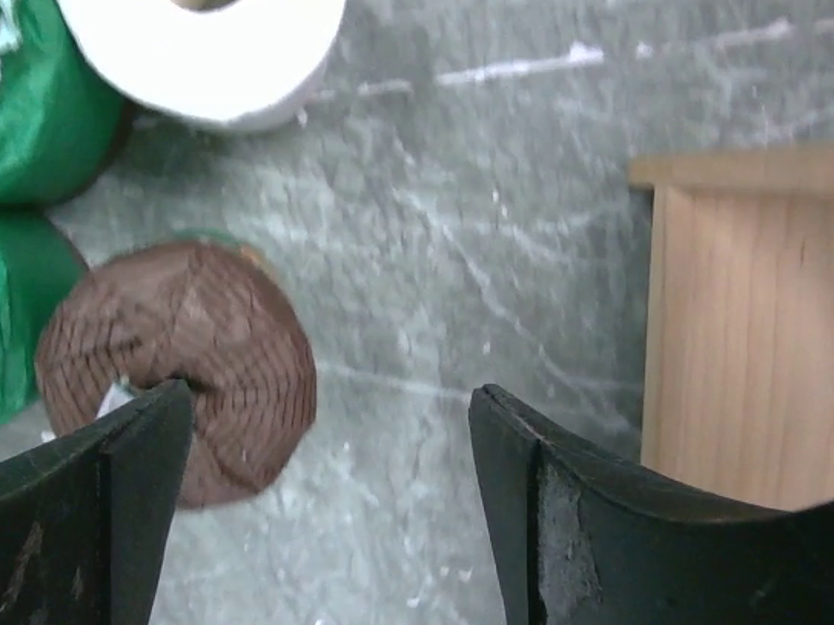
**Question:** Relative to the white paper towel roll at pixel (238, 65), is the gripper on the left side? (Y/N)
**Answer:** N

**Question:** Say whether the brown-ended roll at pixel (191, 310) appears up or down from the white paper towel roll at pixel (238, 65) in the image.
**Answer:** down

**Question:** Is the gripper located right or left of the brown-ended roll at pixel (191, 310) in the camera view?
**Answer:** right

